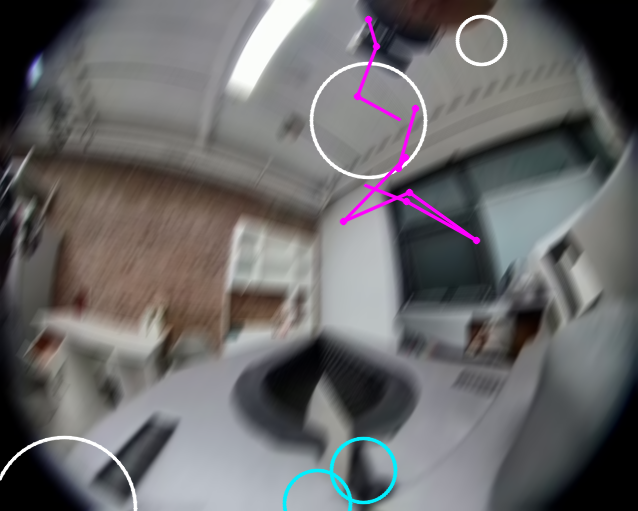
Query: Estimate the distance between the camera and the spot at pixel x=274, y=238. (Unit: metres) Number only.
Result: 1.87
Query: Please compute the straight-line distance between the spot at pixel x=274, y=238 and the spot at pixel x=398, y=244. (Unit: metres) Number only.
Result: 1.53
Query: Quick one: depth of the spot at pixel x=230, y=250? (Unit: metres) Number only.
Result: 1.46
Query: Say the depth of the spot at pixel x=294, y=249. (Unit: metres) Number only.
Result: 1.83
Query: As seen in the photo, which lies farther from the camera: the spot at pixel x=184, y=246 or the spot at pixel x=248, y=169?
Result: spot at pixel x=248, y=169
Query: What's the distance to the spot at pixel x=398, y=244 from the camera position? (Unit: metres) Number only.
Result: 1.67
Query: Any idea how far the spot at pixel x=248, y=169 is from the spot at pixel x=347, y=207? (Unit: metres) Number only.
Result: 1.40
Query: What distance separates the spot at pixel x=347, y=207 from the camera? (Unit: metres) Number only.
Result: 2.13
